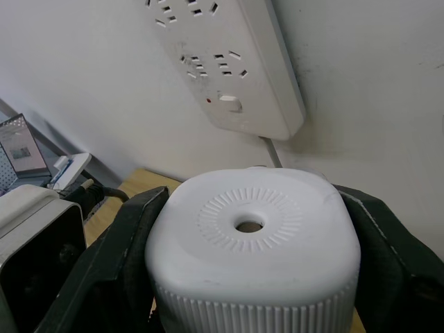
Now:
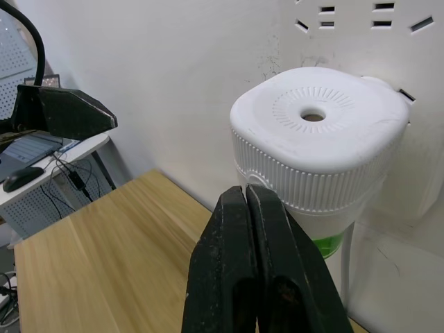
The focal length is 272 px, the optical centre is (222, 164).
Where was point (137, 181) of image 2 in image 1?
[126, 183]
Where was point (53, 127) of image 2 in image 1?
moved
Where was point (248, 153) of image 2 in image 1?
moved
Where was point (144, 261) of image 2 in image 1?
hidden
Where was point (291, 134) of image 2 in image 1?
moved
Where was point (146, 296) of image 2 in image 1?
hidden
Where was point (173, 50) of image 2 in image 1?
[102, 60]
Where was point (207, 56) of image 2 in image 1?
[128, 57]
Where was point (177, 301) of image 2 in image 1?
hidden
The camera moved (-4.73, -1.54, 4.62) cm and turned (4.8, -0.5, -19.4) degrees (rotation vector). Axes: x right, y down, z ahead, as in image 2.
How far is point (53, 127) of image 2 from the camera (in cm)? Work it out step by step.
In image 1: it moved, so can't triangulate
Depth ≈ 17.2 cm
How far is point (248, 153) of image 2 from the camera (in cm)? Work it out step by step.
In image 1: it moved, so can't triangulate
Depth ≈ 9.8 cm
